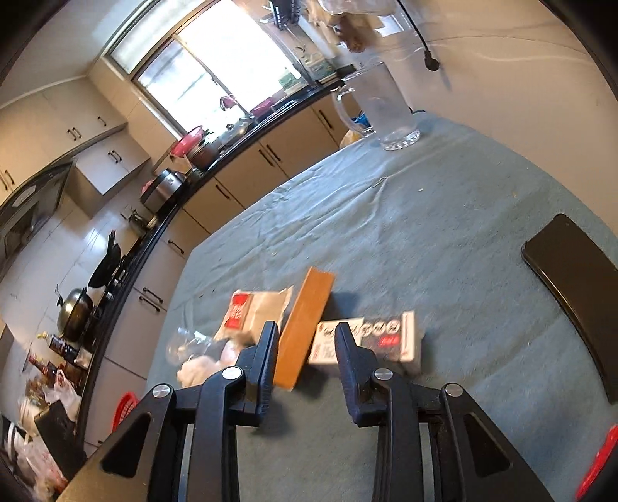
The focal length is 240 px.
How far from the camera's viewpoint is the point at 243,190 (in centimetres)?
143.2

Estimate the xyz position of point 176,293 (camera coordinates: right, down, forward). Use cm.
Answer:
(-30.7, 6.3, 50.7)

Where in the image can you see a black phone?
(575,285)

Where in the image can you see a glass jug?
[386,108]

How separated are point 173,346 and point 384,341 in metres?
0.240

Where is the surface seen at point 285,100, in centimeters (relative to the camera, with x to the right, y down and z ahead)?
(-13.9, -122.6, 143.6)

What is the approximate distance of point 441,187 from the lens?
238 millimetres

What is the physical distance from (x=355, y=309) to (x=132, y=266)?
1286 mm

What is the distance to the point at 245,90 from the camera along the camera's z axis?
1435 millimetres

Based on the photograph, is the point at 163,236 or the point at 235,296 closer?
the point at 235,296

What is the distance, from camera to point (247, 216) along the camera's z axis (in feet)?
1.736

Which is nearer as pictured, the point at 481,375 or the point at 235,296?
the point at 481,375

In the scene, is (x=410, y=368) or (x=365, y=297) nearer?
(x=410, y=368)

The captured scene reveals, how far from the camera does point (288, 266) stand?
312 millimetres

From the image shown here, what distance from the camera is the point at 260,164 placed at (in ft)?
4.345

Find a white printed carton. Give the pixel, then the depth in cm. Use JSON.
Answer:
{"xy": [390, 339], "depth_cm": 14.0}

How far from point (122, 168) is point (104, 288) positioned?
917 mm

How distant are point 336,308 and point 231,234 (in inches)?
14.30

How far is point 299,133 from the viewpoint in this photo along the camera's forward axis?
3.942 feet

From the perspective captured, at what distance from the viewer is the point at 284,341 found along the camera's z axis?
6.83 inches

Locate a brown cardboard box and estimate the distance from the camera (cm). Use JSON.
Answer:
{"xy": [305, 324], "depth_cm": 18.1}
